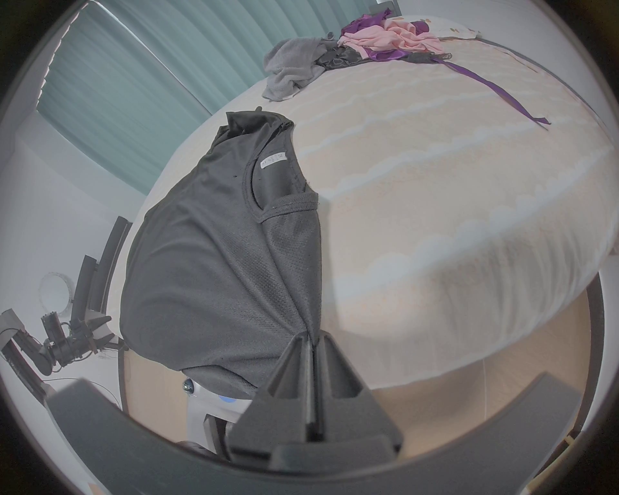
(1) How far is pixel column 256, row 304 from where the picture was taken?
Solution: 0.114 m
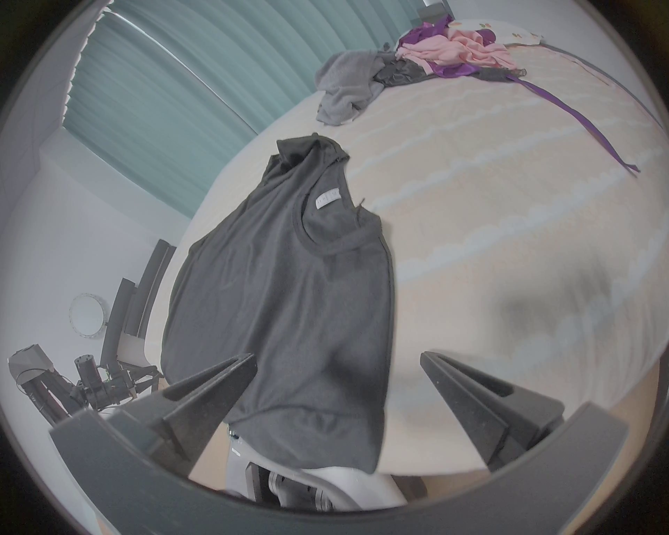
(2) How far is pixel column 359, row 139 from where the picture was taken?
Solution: 0.243 m
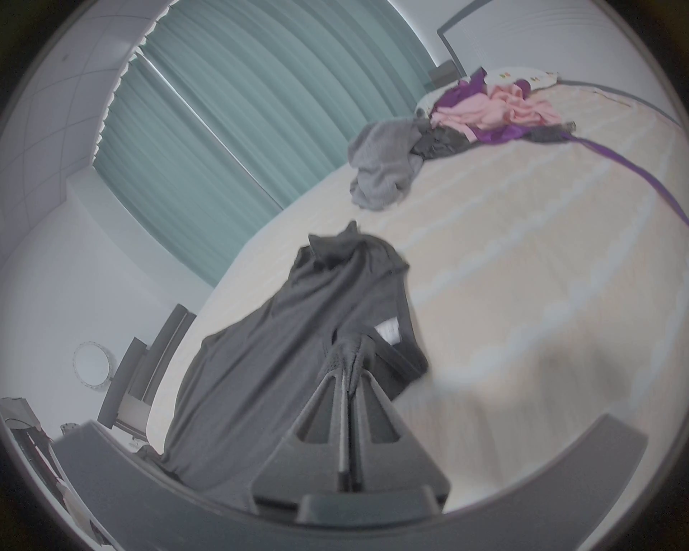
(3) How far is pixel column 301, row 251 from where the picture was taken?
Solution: 0.332 m
